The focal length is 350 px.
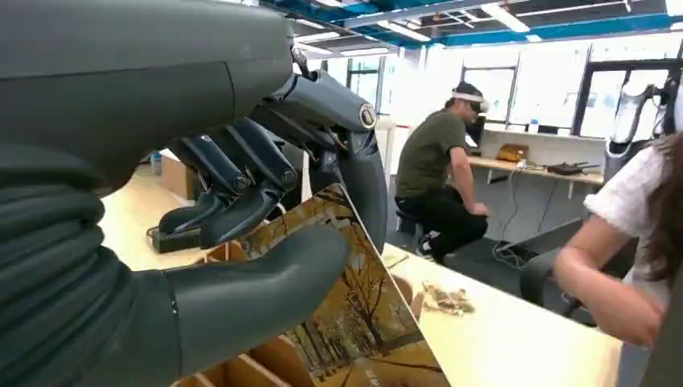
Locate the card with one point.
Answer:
[355, 318]

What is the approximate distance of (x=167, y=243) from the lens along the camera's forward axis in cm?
57.2

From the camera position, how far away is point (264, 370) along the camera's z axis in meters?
0.210
